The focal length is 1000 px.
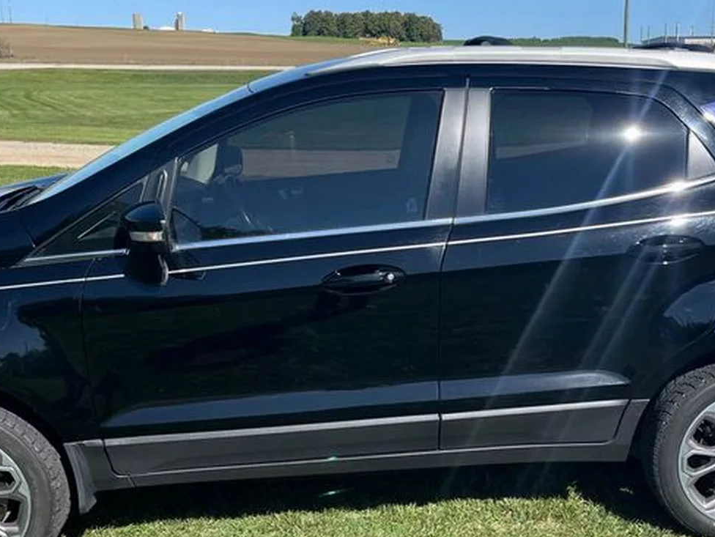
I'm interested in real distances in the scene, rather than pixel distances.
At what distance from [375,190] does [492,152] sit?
1.48ft

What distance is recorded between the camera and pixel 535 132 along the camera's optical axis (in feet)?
12.1

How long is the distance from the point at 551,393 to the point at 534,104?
1067 mm

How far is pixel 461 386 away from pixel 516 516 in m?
0.72

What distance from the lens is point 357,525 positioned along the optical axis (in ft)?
13.1

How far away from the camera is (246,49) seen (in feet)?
263

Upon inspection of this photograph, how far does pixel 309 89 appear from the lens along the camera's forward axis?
3770mm

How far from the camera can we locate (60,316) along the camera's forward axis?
3600 mm

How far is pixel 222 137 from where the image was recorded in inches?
147

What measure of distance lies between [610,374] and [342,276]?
1.05m

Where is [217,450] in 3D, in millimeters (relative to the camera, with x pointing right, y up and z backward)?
(-496, -658, -3682)

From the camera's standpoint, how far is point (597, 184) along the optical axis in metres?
3.62

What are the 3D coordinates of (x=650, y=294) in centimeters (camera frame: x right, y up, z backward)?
(107, -9, -356)

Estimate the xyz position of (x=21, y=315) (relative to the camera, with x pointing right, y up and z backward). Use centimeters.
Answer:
(-113, -16, -360)

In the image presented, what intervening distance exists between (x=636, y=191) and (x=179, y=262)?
1643mm

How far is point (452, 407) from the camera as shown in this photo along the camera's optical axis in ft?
12.0

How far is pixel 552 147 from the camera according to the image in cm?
367

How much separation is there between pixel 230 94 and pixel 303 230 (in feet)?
2.39
